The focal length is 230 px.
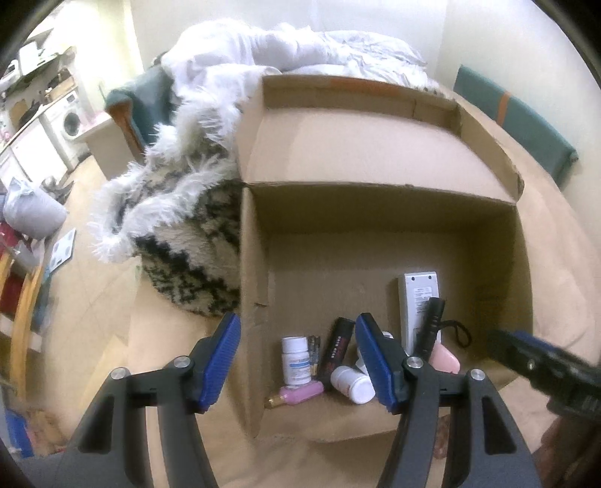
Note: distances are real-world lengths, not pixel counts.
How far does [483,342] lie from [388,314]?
5.90 inches

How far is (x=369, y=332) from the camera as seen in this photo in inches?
3.78

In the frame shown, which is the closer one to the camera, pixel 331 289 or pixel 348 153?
pixel 348 153

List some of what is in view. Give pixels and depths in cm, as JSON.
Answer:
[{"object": "box", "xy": [375, 232], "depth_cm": 25.8}, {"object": "bottle", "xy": [296, 360], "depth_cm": 20.2}]

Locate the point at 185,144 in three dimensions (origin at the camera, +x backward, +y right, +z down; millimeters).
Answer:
(-220, -130, -127)

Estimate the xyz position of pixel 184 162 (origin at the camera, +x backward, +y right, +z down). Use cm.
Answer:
(-23.4, -13.4, -11.0)

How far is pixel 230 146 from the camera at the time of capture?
0.675 feet

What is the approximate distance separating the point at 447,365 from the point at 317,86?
1.156 ft

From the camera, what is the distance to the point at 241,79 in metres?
0.32

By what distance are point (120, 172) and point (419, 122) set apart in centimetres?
88.9

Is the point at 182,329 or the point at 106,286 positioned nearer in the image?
the point at 182,329

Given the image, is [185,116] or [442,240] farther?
[442,240]

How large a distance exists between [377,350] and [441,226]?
219 mm

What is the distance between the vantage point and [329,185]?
6.30 inches

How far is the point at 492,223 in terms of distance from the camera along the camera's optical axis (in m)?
0.20

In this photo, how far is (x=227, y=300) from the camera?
0.798ft

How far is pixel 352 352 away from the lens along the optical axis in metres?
0.22

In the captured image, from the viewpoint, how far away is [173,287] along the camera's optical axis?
243 millimetres
